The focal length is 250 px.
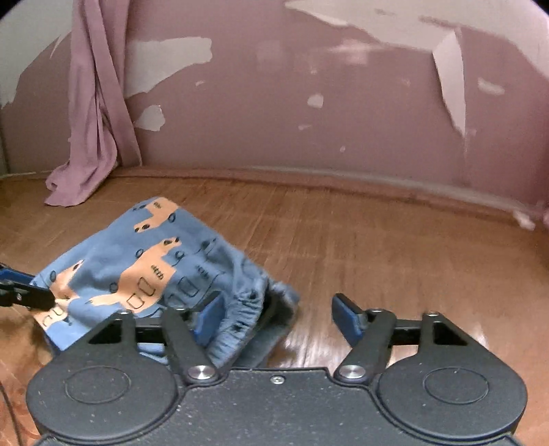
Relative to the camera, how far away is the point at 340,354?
17.0 centimetres

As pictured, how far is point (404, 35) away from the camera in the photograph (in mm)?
302

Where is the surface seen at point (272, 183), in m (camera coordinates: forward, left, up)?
(0.411, 0.008, 0.087)

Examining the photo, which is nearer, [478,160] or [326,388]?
[326,388]

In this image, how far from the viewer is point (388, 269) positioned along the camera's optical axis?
0.246 meters

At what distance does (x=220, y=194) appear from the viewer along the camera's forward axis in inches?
14.98

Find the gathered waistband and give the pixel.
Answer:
[240, 319]

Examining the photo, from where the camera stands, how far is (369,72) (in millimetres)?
359

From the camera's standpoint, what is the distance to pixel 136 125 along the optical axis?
494mm

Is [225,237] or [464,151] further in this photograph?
[464,151]

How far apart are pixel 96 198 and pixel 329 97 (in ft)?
1.509

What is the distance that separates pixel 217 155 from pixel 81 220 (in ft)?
0.961

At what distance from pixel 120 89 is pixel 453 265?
0.661 metres

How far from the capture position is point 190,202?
360 mm

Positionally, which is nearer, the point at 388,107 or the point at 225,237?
the point at 225,237

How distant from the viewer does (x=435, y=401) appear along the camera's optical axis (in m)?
0.040

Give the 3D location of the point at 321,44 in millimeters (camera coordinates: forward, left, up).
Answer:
(352, -75, 334)

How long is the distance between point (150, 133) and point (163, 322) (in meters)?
0.554
